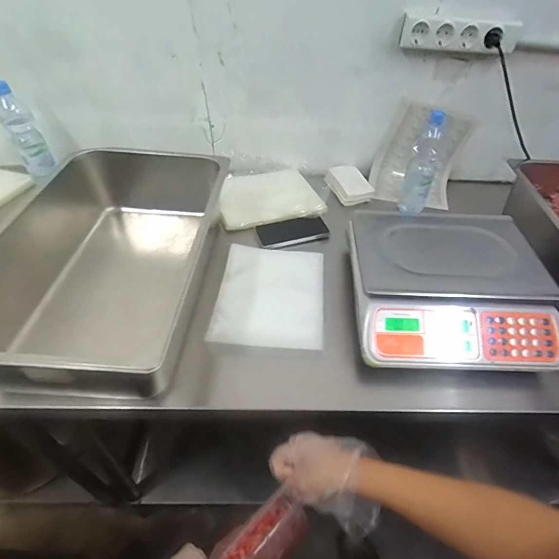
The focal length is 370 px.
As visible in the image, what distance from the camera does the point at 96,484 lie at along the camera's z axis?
1.069 metres

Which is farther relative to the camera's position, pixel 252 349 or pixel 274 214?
pixel 274 214

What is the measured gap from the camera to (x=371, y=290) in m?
0.577

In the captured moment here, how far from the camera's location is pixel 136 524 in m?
1.161

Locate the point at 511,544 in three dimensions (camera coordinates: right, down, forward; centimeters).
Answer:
(19.4, 22.1, 29.4)

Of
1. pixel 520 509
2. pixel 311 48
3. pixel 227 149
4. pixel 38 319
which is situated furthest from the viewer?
pixel 227 149

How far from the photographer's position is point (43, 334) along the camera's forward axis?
2.058 ft

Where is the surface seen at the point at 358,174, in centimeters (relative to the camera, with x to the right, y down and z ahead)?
(20.4, -27.0, 94.2)

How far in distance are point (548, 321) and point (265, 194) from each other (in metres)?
0.645

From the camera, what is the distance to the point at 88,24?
764mm

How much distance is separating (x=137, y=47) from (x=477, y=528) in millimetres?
961

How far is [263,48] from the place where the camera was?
78.6 centimetres

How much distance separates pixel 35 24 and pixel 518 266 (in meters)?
1.012

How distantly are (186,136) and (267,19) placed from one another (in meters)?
0.319

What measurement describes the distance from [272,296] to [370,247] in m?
0.208

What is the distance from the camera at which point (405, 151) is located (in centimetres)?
94.5

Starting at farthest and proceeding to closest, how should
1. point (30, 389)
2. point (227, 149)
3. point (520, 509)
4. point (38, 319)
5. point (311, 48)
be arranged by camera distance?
point (227, 149), point (311, 48), point (38, 319), point (30, 389), point (520, 509)

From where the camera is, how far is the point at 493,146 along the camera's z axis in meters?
0.824

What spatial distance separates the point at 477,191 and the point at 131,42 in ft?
2.881

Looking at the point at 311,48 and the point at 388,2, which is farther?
the point at 311,48

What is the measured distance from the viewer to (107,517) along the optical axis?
45.68 inches

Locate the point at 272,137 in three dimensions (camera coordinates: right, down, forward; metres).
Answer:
(-0.015, -0.360, 0.941)

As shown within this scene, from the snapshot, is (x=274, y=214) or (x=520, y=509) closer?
(x=520, y=509)
